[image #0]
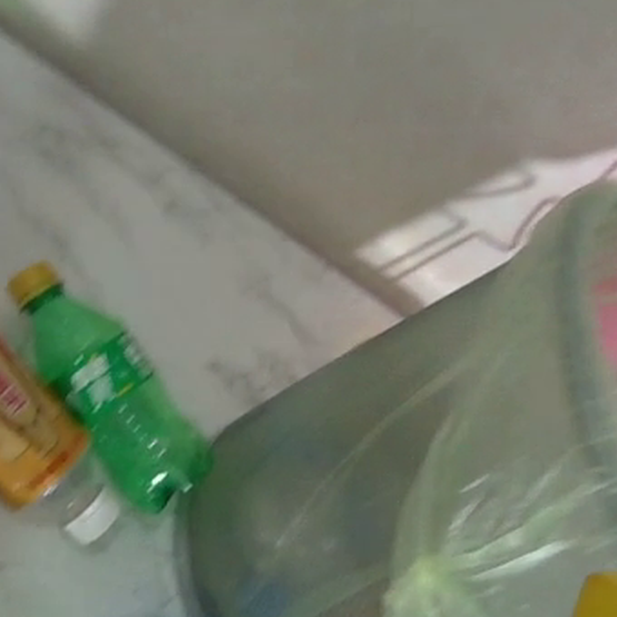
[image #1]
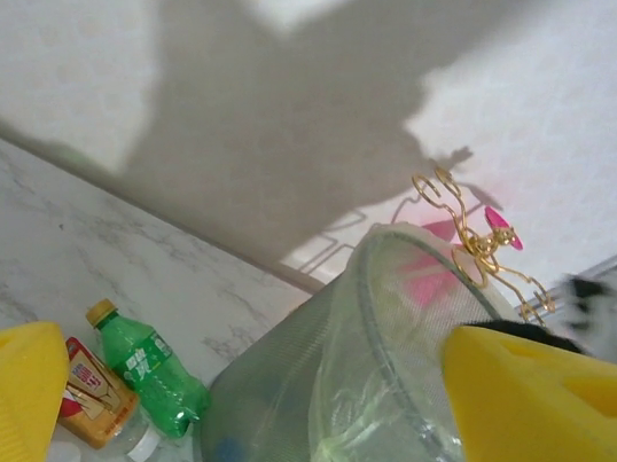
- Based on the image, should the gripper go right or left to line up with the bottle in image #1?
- left
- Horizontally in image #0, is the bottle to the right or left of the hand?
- left
